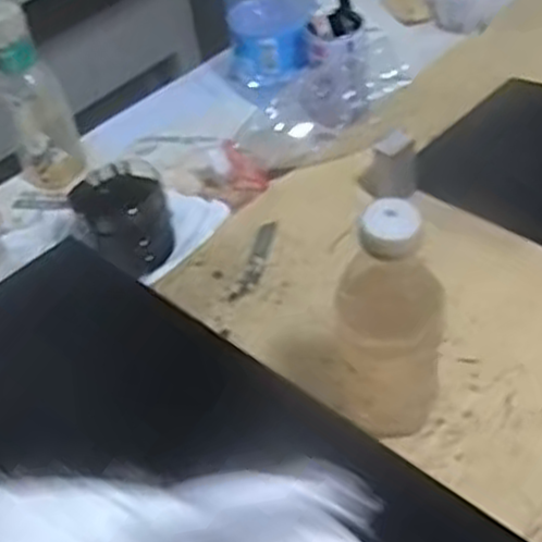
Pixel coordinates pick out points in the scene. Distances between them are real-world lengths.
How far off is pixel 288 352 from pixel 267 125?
1.014 feet

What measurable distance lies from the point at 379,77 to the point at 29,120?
1.274ft

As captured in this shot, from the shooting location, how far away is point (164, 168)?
102.2 cm

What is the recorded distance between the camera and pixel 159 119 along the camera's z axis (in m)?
1.102

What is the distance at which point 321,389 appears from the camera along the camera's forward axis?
723mm

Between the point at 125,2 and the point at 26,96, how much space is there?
4.298 ft

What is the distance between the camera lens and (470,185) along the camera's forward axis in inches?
34.54

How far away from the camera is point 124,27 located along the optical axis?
2.208m

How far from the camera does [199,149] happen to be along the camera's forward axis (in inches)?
39.82

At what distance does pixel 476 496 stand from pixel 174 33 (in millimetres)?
1935

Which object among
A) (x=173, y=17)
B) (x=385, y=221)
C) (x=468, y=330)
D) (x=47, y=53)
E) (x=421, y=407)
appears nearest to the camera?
(x=385, y=221)

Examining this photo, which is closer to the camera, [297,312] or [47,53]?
[297,312]

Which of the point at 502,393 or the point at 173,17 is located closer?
the point at 502,393

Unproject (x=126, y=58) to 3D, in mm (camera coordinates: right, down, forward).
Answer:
(-381, -563, 2265)

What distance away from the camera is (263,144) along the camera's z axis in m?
0.969

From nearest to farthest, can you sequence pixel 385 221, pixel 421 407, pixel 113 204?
1. pixel 385 221
2. pixel 421 407
3. pixel 113 204

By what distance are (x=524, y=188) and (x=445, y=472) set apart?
0.338 metres

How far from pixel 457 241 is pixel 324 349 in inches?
7.21

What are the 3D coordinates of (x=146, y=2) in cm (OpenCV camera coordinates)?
(-32.2, -69.4, 221.3)

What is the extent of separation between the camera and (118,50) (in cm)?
222.6

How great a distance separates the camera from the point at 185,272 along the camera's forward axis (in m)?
0.837

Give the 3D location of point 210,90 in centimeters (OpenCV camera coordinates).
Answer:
(-7.7, -23.0, 109.0)

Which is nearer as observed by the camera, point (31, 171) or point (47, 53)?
point (31, 171)
